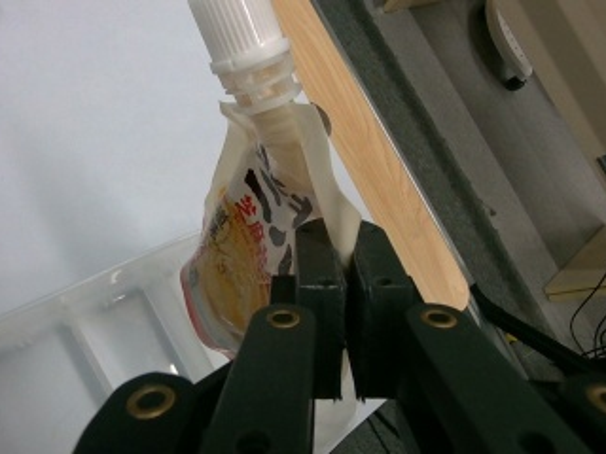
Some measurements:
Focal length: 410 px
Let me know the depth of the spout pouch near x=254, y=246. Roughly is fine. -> 14 centimetres
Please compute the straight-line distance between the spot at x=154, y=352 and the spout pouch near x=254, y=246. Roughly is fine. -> 18 centimetres
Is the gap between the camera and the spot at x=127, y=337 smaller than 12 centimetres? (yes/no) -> no
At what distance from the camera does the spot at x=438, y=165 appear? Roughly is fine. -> 136 centimetres
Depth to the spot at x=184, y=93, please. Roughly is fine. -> 34 centimetres
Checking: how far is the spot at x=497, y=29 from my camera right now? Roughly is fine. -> 156 centimetres
